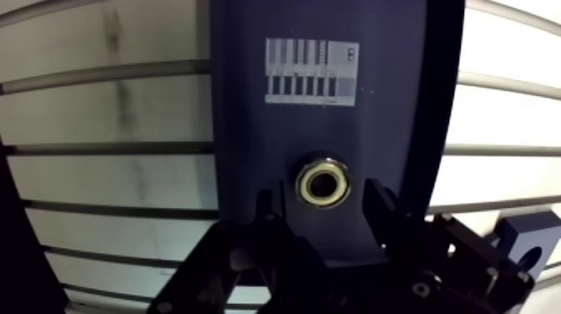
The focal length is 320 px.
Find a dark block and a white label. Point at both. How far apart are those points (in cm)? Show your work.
Dark block: pixel (250, 108), depth ≈ 17.6 cm
White label: pixel (311, 70), depth ≈ 16.6 cm
Difference across the image ≈ 3.9 cm
Depth difference = 17.6 − 16.6 = 1.0 cm
Distance = √(difference across the image² + depth difference²) = √(3.9² + 1.0²) = 4.0 cm
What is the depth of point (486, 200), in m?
0.210
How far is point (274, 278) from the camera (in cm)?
11.0
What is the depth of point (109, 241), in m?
0.228
